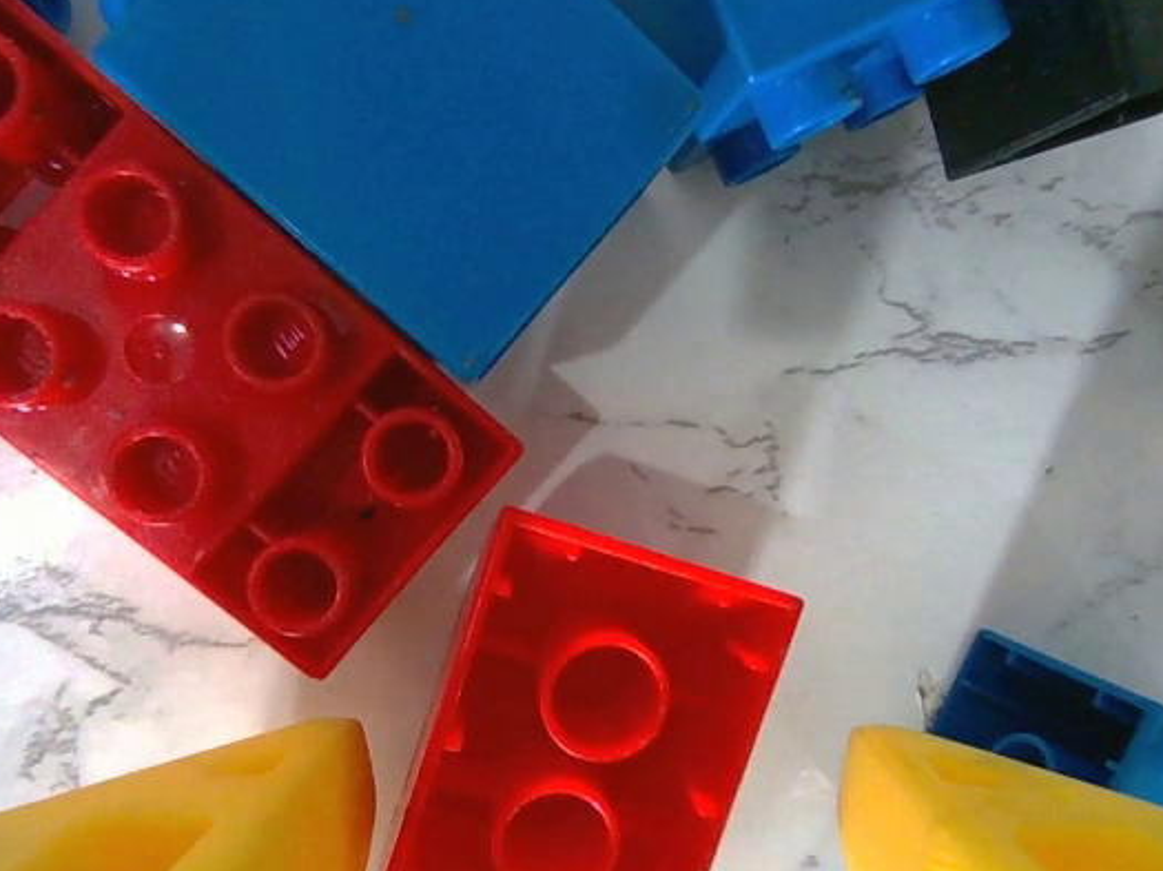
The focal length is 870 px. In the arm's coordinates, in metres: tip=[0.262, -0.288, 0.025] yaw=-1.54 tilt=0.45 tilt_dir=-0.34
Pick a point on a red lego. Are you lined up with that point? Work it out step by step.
Red lego: pixel (98, 300)
Spot straight below the gripper: (608, 767)
Offset right in the image ≈ -0.049 m
Offset up in the image ≈ 0.049 m
Image right, in the arm's axes = (cos(yaw), sin(yaw)) = (cos(-1.54), sin(-1.54)) = (0.031, -1.000)
Image up, in the arm's axes = (-sin(yaw), cos(yaw)) = (1.000, 0.031)
Move = offset right × image right + offset up × image up = -0.049 × (0.031, -1.000) + 0.049 × (1.000, 0.031) = (0.047, 0.051) m
Goal = tip + move = (0.262, -0.288) + (0.047, 0.051) = (0.309, -0.237) m
Length of the move = √(0.047² + 0.051²) = 0.069 m
Lined up (within 0.02 m)? 0.069 ≥ 0.02, so no
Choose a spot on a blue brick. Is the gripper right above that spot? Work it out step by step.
Blue brick: pixel (1024, 705)
Spot straight below the gripper: (608, 767)
Offset right in the image ≈ 0.053 m
Offset up in the image ≈ 0.002 m
Image right, in the arm's axes = (cos(yaw), sin(yaw)) = (cos(-1.54), sin(-1.54)) = (0.031, -1.000)
Image up, in the arm's axes = (-sin(yaw), cos(yaw)) = (1.000, 0.031)
Move = offset right × image right + offset up × image up = 0.053 × (0.031, -1.000) + 0.002 × (1.000, 0.031) = (0.004, -0.053) m
Goal = tip + move = (0.262, -0.288) + (0.004, -0.053) = (0.266, -0.341) m
Length of the move = √(0.004² + (-0.053)²) = 0.053 m
Lined up (within 0.02 m)? 0.053 ≥ 0.02, so no
